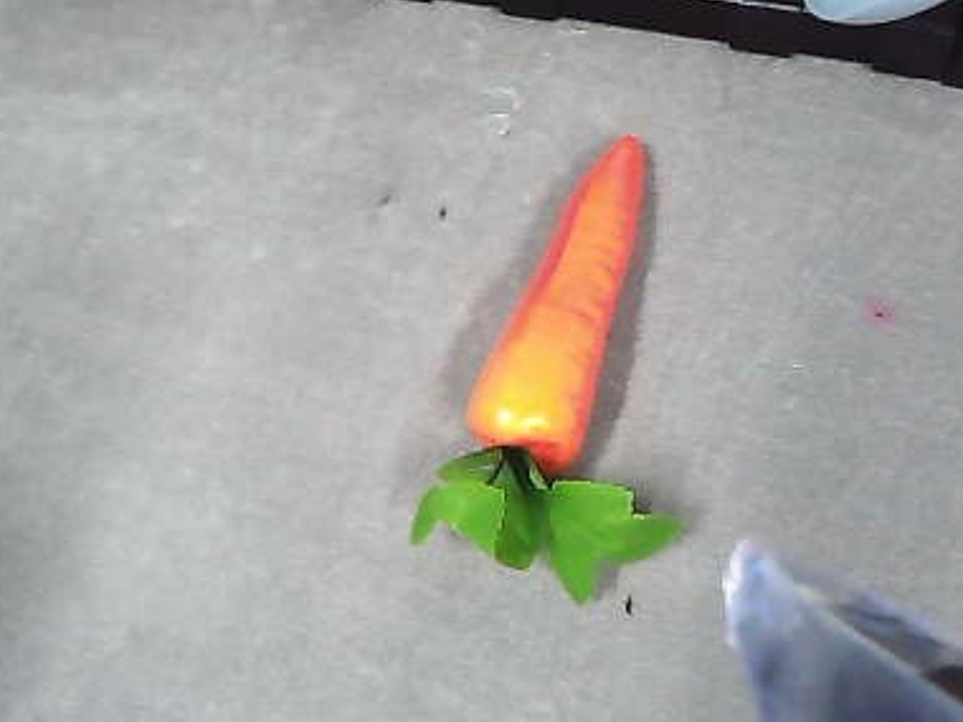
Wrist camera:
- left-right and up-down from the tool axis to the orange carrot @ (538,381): Right: 2 in / down: 3 in.
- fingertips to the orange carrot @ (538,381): 9 in.
